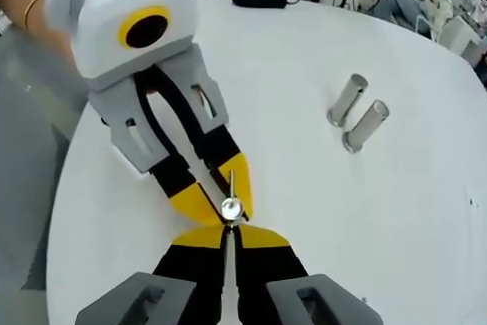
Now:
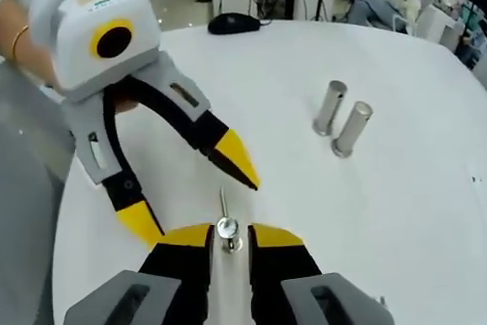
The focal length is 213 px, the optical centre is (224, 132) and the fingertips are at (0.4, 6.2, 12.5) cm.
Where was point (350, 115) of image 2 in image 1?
[366, 112]
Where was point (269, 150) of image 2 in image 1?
[280, 134]
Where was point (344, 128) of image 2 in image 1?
[358, 123]
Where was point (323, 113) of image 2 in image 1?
[340, 104]
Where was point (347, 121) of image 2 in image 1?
[362, 117]
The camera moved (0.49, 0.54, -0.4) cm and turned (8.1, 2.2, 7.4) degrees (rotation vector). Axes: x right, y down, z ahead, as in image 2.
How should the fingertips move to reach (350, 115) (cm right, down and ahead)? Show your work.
Match in image 1: (366, 112)
Lens distortion: too large to triangulate
Estimated depth ≈ 17.7 cm
Right of the camera ≈ 12.0 cm
Down from the camera ≈ -1.6 cm
From the fingertips = (right, down, depth) - fingertips = (12.0, -1.6, 17.7) - (0.4, 6.2, 12.5) = (11.6, -7.8, 5.2) cm
Between the fingers? no
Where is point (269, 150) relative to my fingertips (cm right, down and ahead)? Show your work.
Match in image 1: (280, 134)
Lens distortion: small
With the camera's turn undone = (280, 134) rotated by (-8.1, -2.2, -7.4) degrees = (274, 157)
Disparity in y = 157 - 150 = 7 px, too small to triangulate
Estimated depth ≈ 21.9 cm
Right of the camera = (x - centre x) × depth / focal length = (269 - 224) × 21.9 / 213 = 4.6 cm
Down from the camera = (y - centre y) × depth / focal length = (150 - 132) × 21.9 / 213 = 1.9 cm
From the fingertips = (right, down, depth) - fingertips = (4.6, 1.9, 21.9) - (0.4, 6.2, 12.5) = (4.2, -4.3, 9.4) cm
Between the fingers? no
